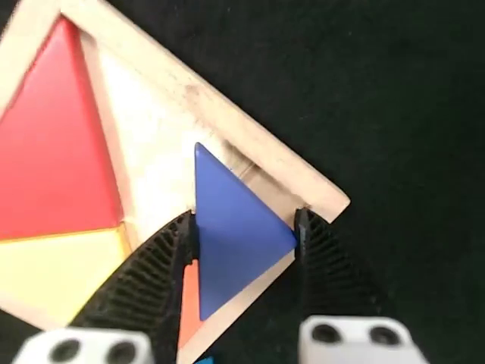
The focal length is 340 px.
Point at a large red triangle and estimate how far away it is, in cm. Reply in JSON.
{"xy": [57, 182], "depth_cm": 12.1}
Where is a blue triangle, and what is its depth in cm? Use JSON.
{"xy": [245, 239], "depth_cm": 12.2}
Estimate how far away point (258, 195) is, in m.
0.129
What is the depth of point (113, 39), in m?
0.106
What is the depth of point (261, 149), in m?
0.119
